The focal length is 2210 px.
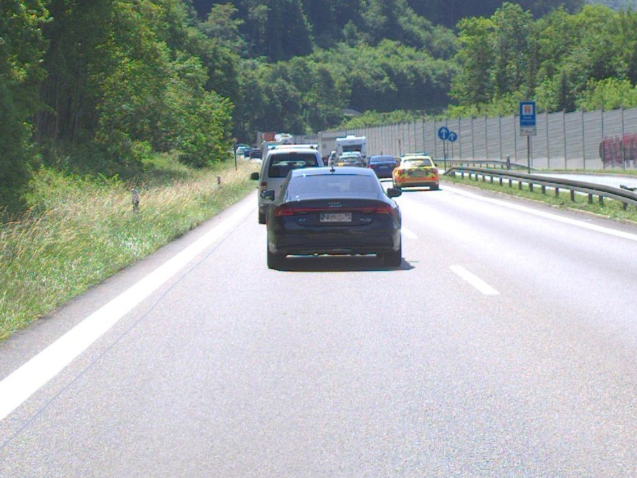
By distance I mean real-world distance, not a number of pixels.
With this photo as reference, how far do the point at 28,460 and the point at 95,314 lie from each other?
10100mm

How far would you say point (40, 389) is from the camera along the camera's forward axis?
14.5 meters

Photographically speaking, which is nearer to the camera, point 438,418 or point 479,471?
point 479,471

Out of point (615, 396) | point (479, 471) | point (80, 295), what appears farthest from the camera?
point (80, 295)

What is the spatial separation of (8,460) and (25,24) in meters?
35.5

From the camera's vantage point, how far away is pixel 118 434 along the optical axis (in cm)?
1226

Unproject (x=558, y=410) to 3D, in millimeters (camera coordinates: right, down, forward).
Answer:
(1446, 1030, 13397)

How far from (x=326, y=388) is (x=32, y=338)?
457 centimetres

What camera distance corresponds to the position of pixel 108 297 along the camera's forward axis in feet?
80.0

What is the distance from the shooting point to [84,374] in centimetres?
1564

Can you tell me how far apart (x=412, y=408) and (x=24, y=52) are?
3225 cm

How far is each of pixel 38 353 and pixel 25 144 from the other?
93.1 feet

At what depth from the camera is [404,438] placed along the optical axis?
1215cm

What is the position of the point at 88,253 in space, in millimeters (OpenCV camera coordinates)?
(-2827, 184, 27053)

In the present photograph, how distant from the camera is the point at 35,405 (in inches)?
540

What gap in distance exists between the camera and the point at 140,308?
2227 cm

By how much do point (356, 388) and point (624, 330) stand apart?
5668mm

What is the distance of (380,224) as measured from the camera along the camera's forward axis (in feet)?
96.9

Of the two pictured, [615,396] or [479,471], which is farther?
[615,396]

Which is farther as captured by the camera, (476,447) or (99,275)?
(99,275)

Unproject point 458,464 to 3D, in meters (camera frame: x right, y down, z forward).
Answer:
(0.70, 1.12, 11.13)

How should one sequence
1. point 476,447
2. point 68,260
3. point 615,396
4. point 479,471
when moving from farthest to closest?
point 68,260
point 615,396
point 476,447
point 479,471

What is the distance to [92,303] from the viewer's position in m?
23.2
